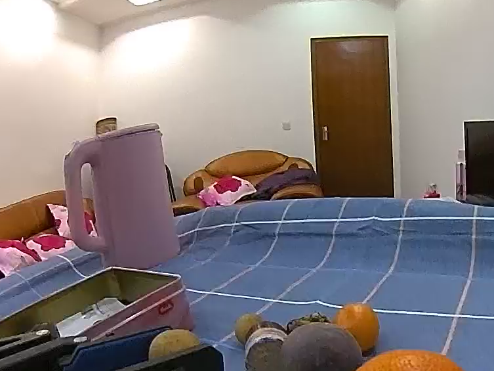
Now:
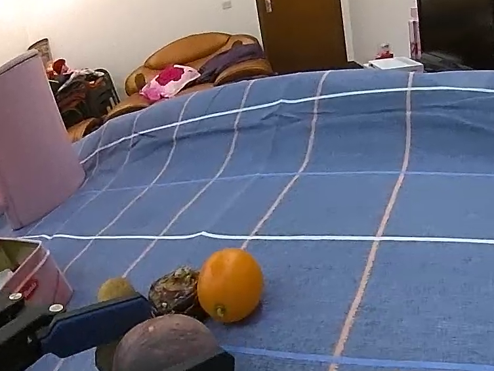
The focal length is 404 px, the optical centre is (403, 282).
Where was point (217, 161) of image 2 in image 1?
[317, 256]
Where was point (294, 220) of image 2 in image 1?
[391, 301]
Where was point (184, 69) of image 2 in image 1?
[242, 182]
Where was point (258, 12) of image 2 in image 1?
[315, 138]
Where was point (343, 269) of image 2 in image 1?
[434, 331]
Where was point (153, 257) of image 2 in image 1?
[275, 310]
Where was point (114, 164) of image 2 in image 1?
[214, 244]
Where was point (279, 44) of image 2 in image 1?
[332, 173]
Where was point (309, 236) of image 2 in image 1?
[405, 311]
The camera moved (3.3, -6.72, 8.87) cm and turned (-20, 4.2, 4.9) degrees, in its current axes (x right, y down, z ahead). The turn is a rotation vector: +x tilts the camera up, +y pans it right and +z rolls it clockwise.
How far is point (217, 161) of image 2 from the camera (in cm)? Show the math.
In image 1: (317, 256)
Lens distortion: too large to triangulate
Estimated depth ≈ 35.9 cm
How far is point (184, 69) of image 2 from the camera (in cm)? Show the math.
In image 1: (242, 182)
Lens distortion: too large to triangulate
Estimated depth ≈ 274.0 cm
